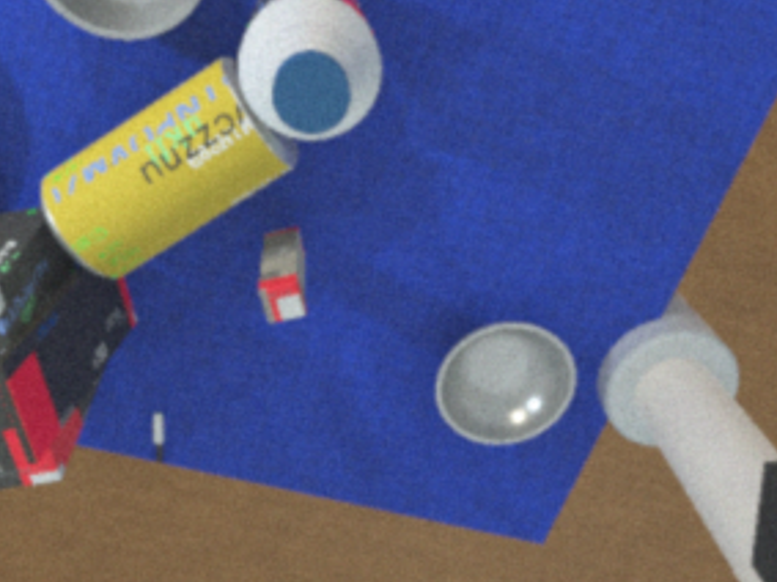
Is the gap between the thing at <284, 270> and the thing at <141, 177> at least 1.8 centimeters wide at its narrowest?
yes

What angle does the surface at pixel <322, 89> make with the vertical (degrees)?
90 deg

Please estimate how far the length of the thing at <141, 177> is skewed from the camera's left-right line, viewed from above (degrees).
32 deg

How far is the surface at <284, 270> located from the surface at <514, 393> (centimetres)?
19.7 centimeters

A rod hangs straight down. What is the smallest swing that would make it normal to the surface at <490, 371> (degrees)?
0 deg

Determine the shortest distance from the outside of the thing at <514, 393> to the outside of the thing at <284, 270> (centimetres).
10.3 centimeters

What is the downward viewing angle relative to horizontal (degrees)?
63 deg

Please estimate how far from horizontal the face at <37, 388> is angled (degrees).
80 deg

